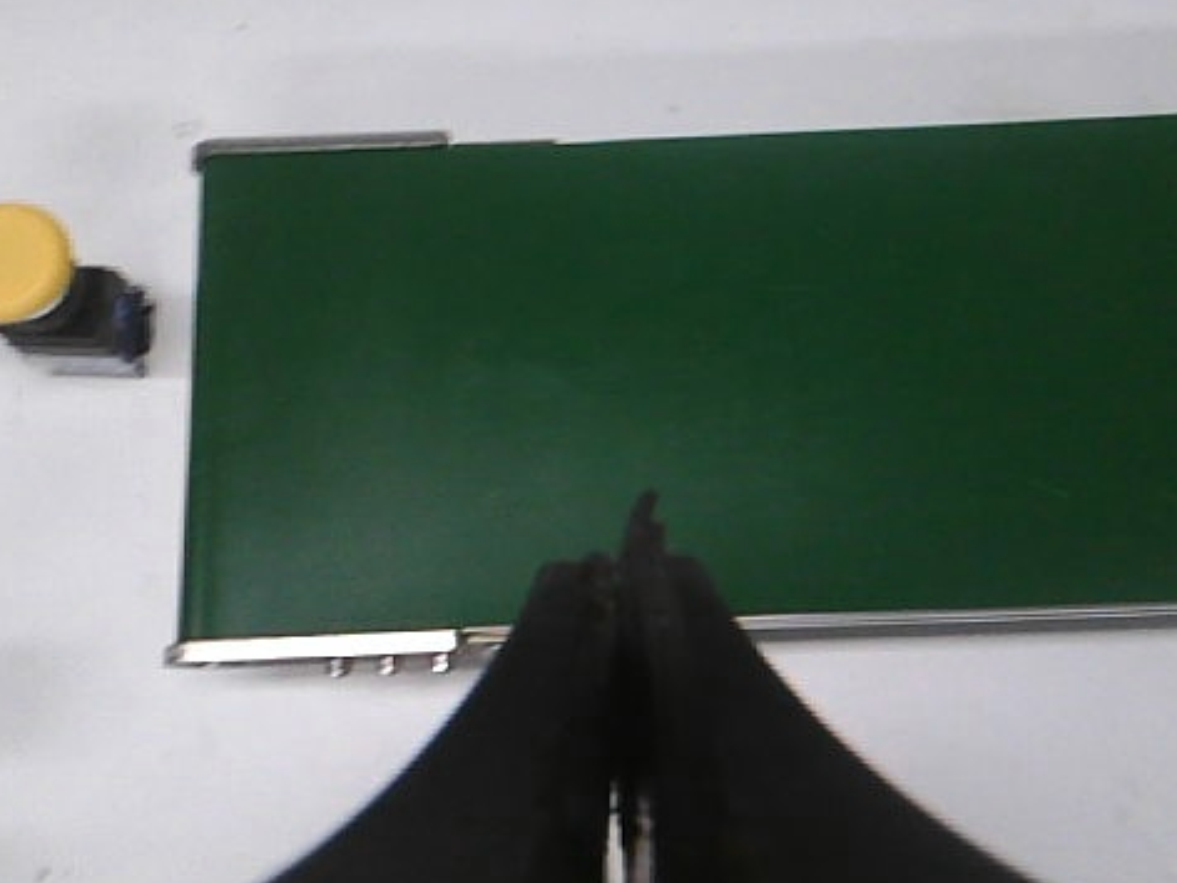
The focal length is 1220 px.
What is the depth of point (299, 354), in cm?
35.8
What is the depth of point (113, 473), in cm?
41.4
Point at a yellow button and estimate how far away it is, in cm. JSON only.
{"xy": [8, 254], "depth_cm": 35.7}
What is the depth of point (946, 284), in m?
0.364
